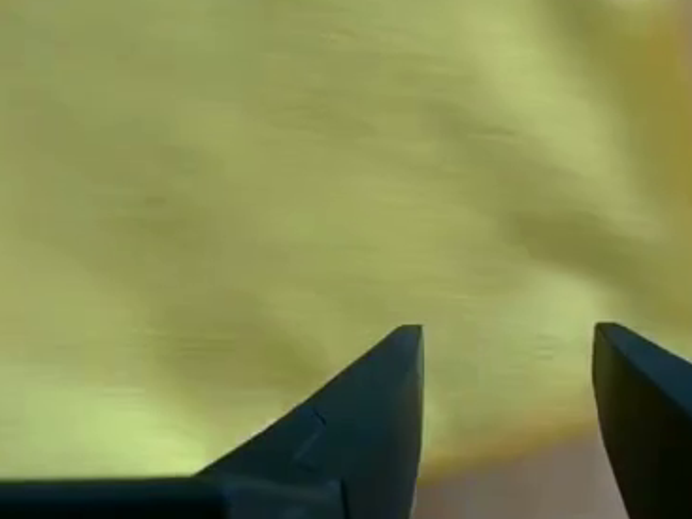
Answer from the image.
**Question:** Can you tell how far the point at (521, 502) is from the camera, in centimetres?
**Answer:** 15.1 cm

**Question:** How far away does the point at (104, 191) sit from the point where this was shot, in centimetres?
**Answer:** 13.5 cm

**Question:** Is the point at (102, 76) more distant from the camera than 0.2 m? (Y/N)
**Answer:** N

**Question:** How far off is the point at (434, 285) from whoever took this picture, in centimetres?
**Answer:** 14.4 cm

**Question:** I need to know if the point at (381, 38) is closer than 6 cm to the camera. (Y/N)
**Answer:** N

